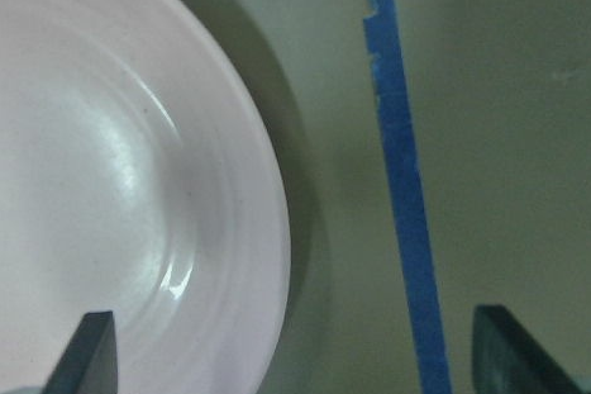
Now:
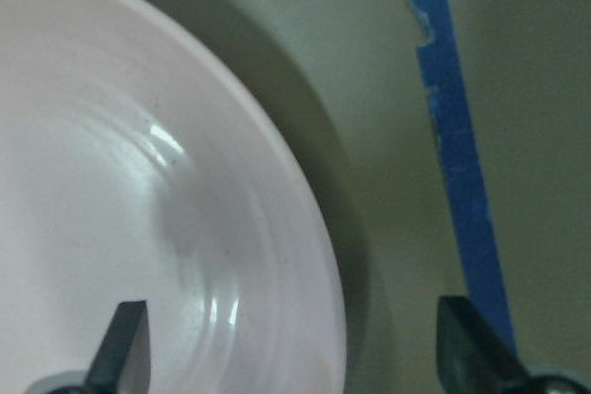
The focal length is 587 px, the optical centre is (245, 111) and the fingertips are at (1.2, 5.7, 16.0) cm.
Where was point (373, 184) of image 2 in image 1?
[322, 139]
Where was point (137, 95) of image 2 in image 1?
[116, 49]
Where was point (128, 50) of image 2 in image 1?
[111, 6]
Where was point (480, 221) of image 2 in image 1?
[410, 171]
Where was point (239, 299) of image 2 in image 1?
[196, 248]
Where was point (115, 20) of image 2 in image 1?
out of view
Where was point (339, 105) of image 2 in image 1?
[296, 67]
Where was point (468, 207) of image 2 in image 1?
[401, 159]
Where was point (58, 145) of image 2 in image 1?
[41, 91]
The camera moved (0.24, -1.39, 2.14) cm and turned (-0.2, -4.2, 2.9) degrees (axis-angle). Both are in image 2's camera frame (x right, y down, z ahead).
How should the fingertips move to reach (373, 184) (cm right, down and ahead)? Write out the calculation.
In image 1: (322, 139)
Lens distortion: small
With the camera's turn undone = (322, 139) rotated by (0.2, 4.2, -2.9) degrees = (368, 132)
Disparity in y = 132 − 184 = -52 px
Pixels from centre = 132 − 111 = 21 px
Depth = (focal length × move down − pixels from centre × move ahead) ÷ disparity = (587 × (-1.39) − 21 × 2.14) ÷ (-52) = (-815.93 − 44.94) ÷ (-52) = -860.87 ÷ (-52) = 16.6 cm
Right of the camera = (x − centre x) × depth ÷ focal length = (373 − 245) × 16.6 ÷ 587 = 3.6 cm
Down from the camera = (y − centre y) × depth ÷ focal length = (184 − 111) × 16.6 ÷ 587 = 2.1 cm
Offset = (right, down, depth) − fingertips = (3.6, 2.1, 16.6) − (1.2, 5.7, 16.0) = (2.4, -3.6, 0.6) cm
Between the fingers? no
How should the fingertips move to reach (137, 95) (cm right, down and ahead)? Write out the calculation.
In image 1: (116, 49)
Lens distortion: small
With the camera's turn undone = (116, 49) rotated by (0.2, 4.2, -2.9) degrees = (157, 53)
Disparity in y = 53 − 95 = -42 px
Pixels from centre = 53 − 111 = -58 px
Depth = (focal length × move down − pixels from centre × move ahead) ÷ disparity = (587 × (-1.39) − (-58) × 2.14) ÷ (-42) = (-815.93 − (-124.12)) ÷ (-42) = -691.81 ÷ (-42) = 16.5 cm
Right of the camera = (x − centre x) × depth ÷ focal length = (137 − 245) × 16.5 ÷ 587 = -3.0 cm
Down from the camera = (y − centre y) × depth ÷ focal length = (95 − 111) × 16.5 ÷ 587 = -0.4 cm
Offset = (right, down, depth) − fingertips = (-3.0, -0.4, 16.5) − (1.2, 5.7, 16.0) = (-4.2, -6.1, 0.5) cm
Between the fingers? no
